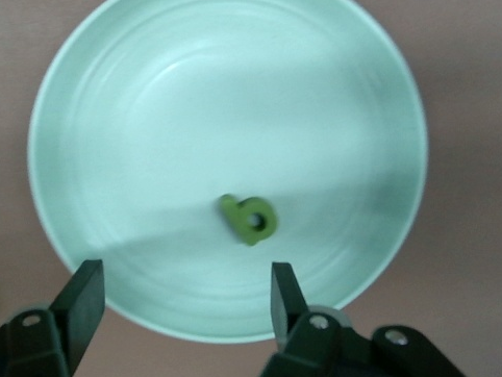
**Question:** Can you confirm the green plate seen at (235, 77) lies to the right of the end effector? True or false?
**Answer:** True.

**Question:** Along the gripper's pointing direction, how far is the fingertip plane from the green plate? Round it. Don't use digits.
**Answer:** Two inches.

